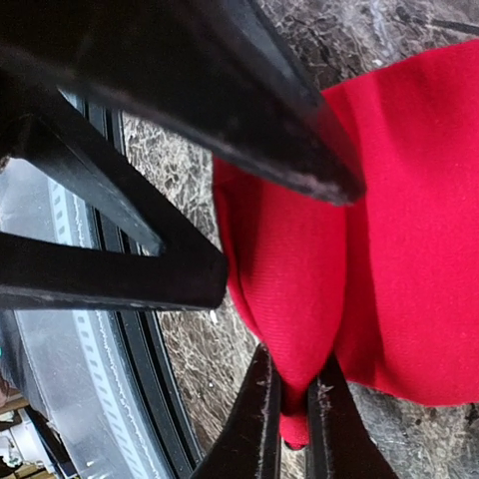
- the red sock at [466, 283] from gripper fingertips: 4.4 cm.
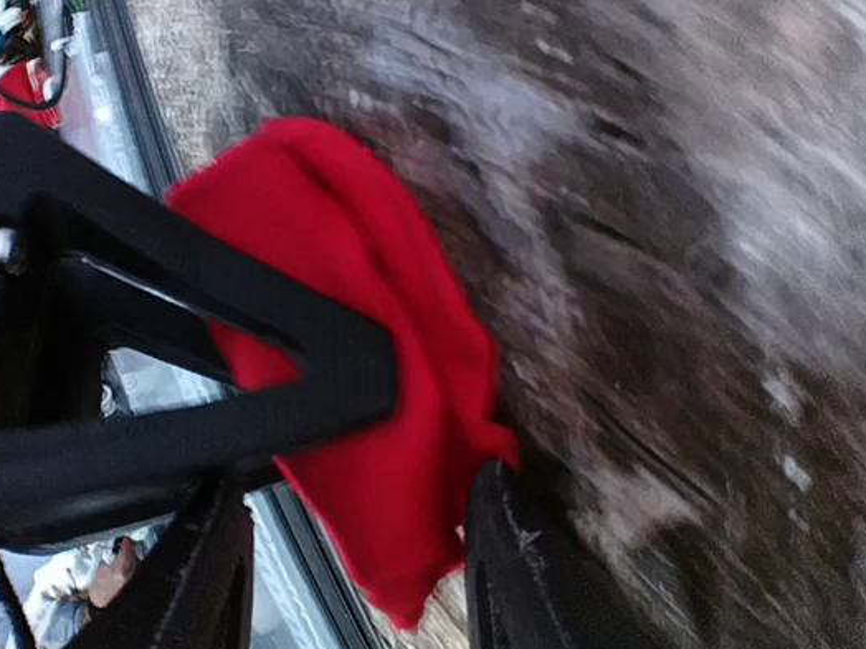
- the bright red fabric sock at [299, 198] from gripper fingertips: 4.9 cm.
